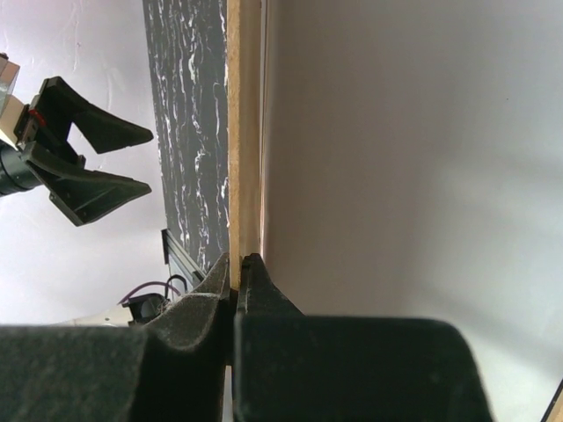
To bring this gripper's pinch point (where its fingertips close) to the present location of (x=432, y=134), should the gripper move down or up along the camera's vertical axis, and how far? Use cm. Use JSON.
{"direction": "up", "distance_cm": 6.6}

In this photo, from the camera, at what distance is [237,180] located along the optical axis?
11.1 centimetres

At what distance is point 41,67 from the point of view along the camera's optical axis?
0.680 meters

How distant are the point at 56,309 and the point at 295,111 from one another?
2.536 ft

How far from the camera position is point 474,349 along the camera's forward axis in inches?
9.46

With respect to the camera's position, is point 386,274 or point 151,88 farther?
point 151,88

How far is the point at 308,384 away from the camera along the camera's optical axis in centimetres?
3.0

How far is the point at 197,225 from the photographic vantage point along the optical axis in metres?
0.680

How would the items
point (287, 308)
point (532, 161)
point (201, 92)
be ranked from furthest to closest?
point (201, 92) > point (532, 161) > point (287, 308)

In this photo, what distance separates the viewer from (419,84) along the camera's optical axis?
0.789ft

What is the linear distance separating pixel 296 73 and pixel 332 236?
149 millimetres

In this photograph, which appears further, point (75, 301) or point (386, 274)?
point (75, 301)

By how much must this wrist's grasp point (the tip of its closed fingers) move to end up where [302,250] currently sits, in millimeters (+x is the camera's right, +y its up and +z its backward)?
(37, -21, -243)

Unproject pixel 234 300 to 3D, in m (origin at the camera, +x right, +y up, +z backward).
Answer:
(-0.012, -0.023, -0.098)

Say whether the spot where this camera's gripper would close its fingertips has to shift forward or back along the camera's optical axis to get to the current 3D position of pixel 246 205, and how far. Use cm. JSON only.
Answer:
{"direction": "back", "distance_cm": 2.6}

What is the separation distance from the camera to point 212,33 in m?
0.482

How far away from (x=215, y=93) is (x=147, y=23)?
348 mm

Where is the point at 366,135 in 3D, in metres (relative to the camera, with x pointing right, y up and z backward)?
(0.062, 0.056, -0.287)

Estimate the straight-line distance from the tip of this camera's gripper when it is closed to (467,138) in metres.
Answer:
0.153

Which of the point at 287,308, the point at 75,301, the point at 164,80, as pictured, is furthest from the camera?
the point at 75,301

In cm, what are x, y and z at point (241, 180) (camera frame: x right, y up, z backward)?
(-1.2, 0.9, -11.3)

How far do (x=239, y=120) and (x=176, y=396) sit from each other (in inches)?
3.06

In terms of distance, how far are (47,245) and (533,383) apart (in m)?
0.851

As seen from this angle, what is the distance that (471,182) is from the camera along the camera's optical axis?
0.223 meters

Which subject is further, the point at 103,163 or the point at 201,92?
the point at 103,163

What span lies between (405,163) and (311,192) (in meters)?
0.115

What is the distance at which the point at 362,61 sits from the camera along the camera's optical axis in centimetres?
27.6
